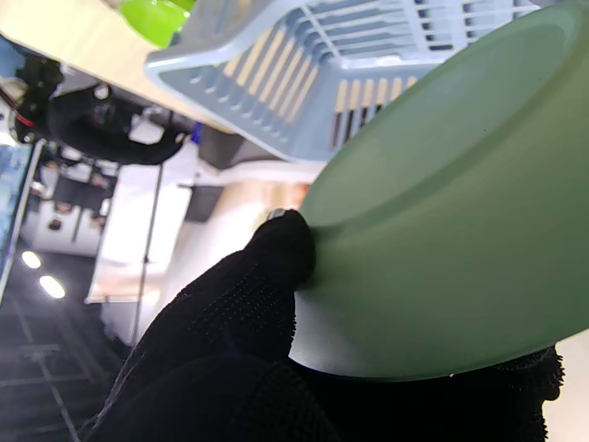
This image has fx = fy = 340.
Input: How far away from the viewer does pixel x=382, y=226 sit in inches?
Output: 3.4
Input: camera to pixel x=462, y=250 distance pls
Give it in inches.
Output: 2.9
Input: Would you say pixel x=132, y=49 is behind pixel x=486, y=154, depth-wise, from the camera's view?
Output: yes
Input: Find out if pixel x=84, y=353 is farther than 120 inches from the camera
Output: yes
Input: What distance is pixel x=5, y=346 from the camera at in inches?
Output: 145.5
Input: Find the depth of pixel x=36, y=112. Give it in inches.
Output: 16.8
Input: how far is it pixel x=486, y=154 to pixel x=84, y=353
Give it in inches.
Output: 197.7
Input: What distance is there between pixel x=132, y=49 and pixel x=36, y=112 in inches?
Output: 14.1
